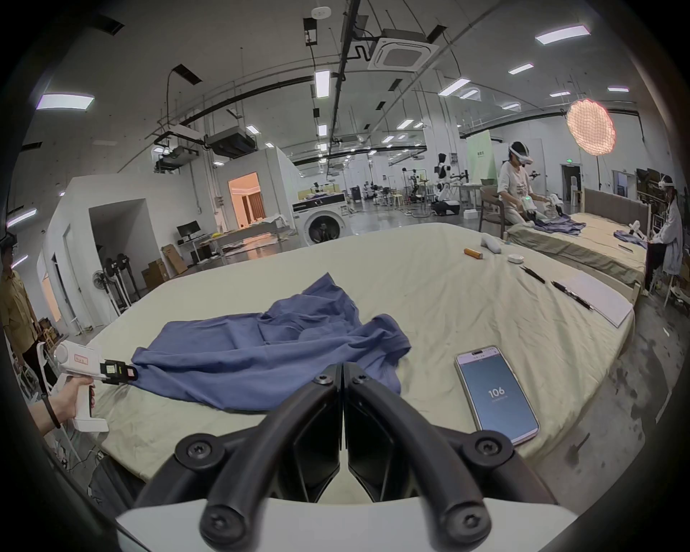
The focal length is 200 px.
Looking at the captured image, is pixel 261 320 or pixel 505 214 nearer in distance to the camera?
pixel 261 320

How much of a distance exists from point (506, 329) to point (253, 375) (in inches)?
16.84

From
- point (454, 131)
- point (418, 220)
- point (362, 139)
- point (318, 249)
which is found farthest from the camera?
point (362, 139)

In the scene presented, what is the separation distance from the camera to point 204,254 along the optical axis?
5.271m

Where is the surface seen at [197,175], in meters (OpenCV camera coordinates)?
(-4.908, -3.353, 5.081)

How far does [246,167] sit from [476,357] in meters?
7.763

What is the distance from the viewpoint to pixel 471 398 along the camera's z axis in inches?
7.30

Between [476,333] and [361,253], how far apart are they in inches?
22.77

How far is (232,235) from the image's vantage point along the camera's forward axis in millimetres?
2004

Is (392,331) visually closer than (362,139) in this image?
Yes

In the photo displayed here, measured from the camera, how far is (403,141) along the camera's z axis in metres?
7.385

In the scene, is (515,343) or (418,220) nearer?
(515,343)

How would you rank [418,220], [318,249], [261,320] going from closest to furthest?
[261,320] → [318,249] → [418,220]

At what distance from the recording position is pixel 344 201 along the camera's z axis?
6.977ft

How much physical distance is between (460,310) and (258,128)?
10176mm

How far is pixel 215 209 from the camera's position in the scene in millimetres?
5748

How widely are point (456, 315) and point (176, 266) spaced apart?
20.441 ft

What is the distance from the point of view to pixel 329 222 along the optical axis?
2237 mm

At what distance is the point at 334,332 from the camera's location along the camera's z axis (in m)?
0.355

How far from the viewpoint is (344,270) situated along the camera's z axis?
667 millimetres

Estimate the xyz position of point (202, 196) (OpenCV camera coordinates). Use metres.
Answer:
(-4.728, -2.664, 5.359)

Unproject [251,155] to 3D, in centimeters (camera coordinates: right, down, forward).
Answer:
(-323.3, -419.9, 578.8)

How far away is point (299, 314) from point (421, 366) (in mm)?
247
